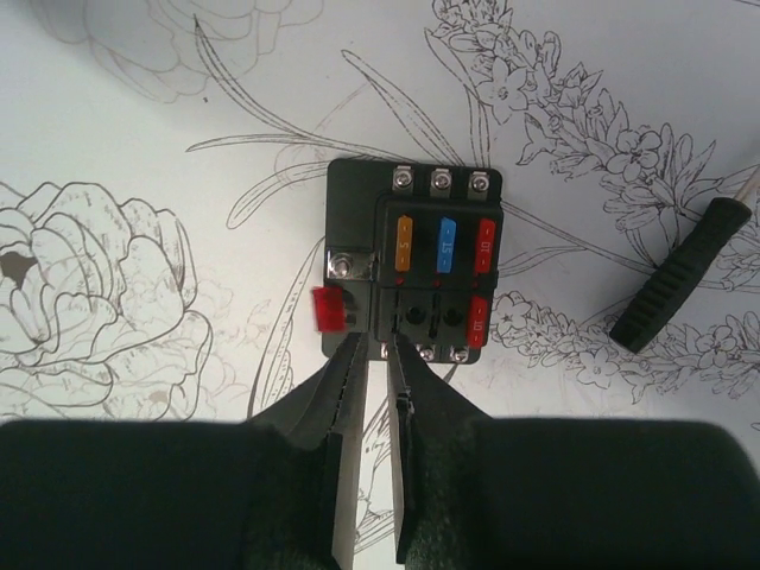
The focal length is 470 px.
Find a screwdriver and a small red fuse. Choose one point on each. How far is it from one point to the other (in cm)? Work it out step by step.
Screwdriver: at (677, 278), depth ≈ 19.1 cm
Small red fuse: at (328, 297), depth ≈ 19.2 cm
Difference across the image ≈ 14.4 cm
Depth difference = 19.2 - 19.1 = 0.1 cm
Straight-line distance = sqrt(difference across the image^2 + depth difference^2) = sqrt(14.4^2 + 0.1^2) = 14.4 cm
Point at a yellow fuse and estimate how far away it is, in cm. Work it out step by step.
Position in the image: (405, 222)
Edge pixels: (402, 271), (405, 217)
Span in pixels = sqrt((405 - 402)^2 + (271 - 217)^2) = 54 px
True span ≈ 2.0 cm
Depth = focal length * true span / span in pixels = 470 * 2.0 / 54 = 17.4 cm
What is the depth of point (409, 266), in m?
0.18
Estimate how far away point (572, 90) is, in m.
0.18
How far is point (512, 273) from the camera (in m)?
0.20
